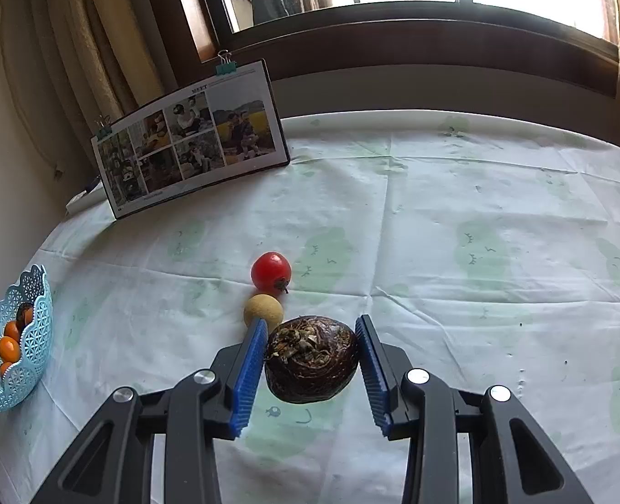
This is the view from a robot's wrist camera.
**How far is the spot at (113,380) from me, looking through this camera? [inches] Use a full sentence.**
The spot at (113,380) is at a depth of 6.5 in.

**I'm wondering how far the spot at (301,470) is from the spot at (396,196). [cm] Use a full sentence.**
A straight line from the spot at (396,196) to the spot at (301,470) would be 22.9 cm long.

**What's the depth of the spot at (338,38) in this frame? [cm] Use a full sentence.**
The spot at (338,38) appears at a camera distance of 51.5 cm.

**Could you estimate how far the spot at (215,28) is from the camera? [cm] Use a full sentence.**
The camera sees the spot at (215,28) at a depth of 62.6 cm.

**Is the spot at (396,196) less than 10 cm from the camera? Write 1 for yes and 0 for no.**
0

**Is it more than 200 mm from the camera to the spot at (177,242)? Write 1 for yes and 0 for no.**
1

